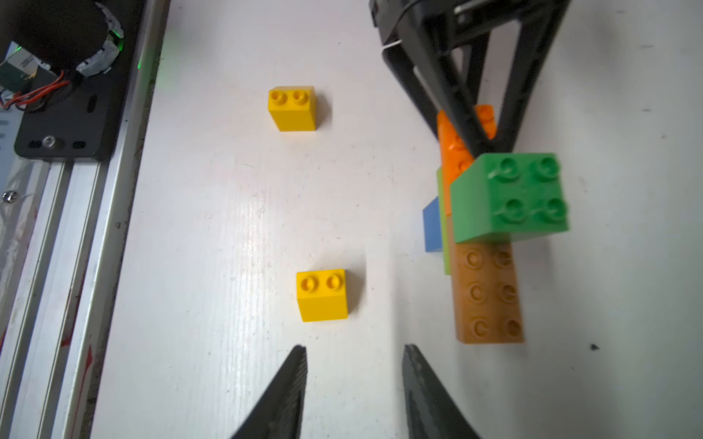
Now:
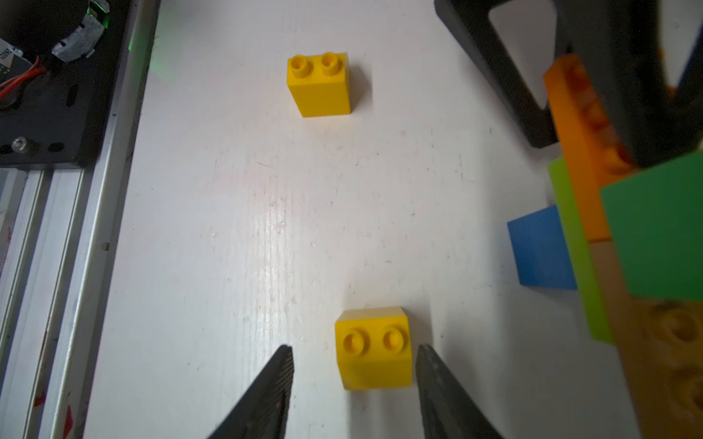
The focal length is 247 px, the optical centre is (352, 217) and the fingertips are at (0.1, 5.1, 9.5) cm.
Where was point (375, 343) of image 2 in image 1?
[321, 284]
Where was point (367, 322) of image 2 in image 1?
[318, 272]
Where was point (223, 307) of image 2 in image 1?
[215, 270]
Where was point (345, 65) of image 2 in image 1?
[311, 97]
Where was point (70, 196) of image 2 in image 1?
[88, 183]
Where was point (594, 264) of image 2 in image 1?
[448, 231]
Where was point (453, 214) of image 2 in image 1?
[385, 205]
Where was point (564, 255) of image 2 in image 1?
[441, 229]
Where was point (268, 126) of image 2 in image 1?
[252, 137]
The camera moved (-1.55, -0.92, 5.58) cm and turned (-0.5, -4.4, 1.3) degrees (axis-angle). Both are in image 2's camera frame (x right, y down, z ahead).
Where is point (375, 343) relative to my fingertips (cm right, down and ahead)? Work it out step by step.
In image 1: (321, 284)
Lens distortion: small
Without the rotation = (321, 284) rotated by (0.5, 4.4, -1.3) degrees = (342, 282)
Disparity in y = 282 - 343 = -61 px
Pixels from centre = 282 - 217 = 65 px
Depth = (focal length * move down - pixels from centre * move ahead) / disparity = (247 * (-0.92) - 65 * 5.58) / (-61) = (-227.24 - 362.7) / (-61) = -589.94 / (-61) = 9.7 cm
Right of the camera ≈ 0.9 cm
Down from the camera ≈ 4.6 cm
From the fingertips = (right, down, depth) - fingertips = (0.9, 4.6, 9.7) - (0.1, 5.1, 9.5) = (0.8, -0.5, 0.2) cm
Is that point where the fingertips would close? yes
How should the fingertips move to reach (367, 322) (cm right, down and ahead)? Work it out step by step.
In image 1: (318, 272)
Lens distortion: small
Without the rotation = (318, 272) rotated by (0.5, 4.4, -1.3) degrees = (338, 270)
Disparity in y = 270 - 322 = -52 px
Pixels from centre = 270 - 217 = 53 px
Depth = (focal length * move down - pixels from centre * move ahead) / disparity = (247 * (-0.92) - 53 * 5.58) / (-52) = (-227.24 - 295.74) / (-52) = -522.98 / (-52) = 10.1 cm
Right of the camera ≈ 0.6 cm
Down from the camera ≈ 4.0 cm
From the fingertips = (right, down, depth) - fingertips = (0.6, 4.0, 10.1) - (0.1, 5.1, 9.5) = (0.5, -1.1, 0.6) cm
Is that point where the fingertips would close? maybe
